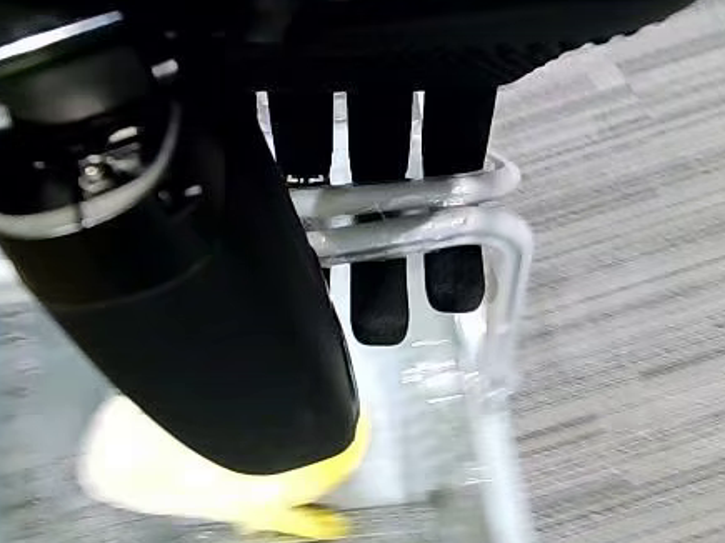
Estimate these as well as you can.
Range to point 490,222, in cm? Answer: 10.6 centimetres
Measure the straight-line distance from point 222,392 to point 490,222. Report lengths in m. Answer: 0.063 metres
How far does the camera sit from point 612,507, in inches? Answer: 21.4 inches
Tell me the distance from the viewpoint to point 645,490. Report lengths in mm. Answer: 546 millimetres
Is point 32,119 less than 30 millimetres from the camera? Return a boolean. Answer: False
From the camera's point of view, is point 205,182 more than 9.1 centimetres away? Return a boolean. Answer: False
